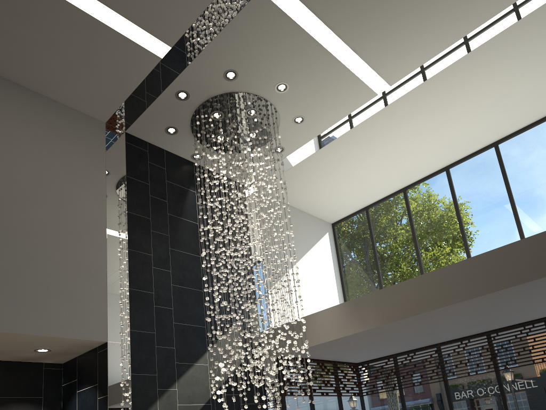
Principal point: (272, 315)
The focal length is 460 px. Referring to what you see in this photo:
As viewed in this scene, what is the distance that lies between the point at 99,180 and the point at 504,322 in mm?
6152

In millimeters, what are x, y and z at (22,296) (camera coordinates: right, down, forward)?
(-2705, -205, 4958)

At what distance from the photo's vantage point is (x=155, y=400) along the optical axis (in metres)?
5.78

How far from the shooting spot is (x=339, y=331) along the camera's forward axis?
6.78 meters

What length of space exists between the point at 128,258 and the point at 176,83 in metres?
2.31

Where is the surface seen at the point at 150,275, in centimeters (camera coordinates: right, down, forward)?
(-167, -55, 625)

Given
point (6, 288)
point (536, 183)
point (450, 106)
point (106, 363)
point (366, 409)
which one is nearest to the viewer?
point (6, 288)

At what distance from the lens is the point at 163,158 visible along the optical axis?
23.0 ft

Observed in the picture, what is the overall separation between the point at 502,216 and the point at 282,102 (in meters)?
4.09

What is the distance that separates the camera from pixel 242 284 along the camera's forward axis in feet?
19.4

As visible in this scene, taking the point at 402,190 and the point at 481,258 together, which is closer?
the point at 481,258

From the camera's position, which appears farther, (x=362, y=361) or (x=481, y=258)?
(x=362, y=361)

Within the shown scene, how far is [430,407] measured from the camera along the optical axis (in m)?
8.07

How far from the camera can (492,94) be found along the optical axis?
6723 millimetres

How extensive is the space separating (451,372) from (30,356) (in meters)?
6.42

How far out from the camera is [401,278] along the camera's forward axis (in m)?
8.79

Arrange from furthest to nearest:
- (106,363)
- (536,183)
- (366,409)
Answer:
(366,409) > (536,183) > (106,363)

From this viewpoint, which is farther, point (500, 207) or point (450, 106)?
point (500, 207)

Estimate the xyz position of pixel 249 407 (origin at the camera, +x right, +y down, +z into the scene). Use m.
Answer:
(-0.35, 1.37, 6.90)

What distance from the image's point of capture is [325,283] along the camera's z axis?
9292 mm

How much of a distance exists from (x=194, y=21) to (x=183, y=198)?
2.54 meters

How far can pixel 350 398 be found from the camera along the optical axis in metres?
8.82

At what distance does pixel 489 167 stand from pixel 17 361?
792 cm
